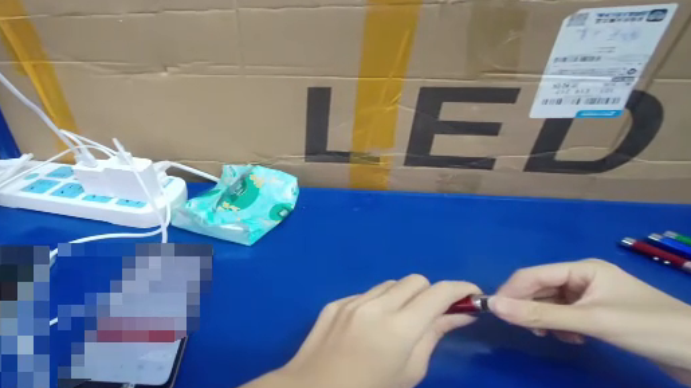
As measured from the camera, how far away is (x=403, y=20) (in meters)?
0.386

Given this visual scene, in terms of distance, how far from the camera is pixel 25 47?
367 millimetres

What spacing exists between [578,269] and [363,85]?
0.884ft

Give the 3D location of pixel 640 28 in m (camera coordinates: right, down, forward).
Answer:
(0.235, -0.184, 0.403)

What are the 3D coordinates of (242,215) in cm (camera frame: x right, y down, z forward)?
(-10.4, 2.9, 42.1)

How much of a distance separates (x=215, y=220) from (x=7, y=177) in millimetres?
262

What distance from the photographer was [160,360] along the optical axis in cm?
27.4

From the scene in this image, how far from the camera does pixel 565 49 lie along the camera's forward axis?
415 mm

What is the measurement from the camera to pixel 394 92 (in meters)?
0.444

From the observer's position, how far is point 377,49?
406 mm

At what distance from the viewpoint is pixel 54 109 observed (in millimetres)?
422

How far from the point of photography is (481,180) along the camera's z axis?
526mm

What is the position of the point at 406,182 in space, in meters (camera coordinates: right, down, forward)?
(0.066, -0.021, 0.530)

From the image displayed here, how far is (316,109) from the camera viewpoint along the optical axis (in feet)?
1.486
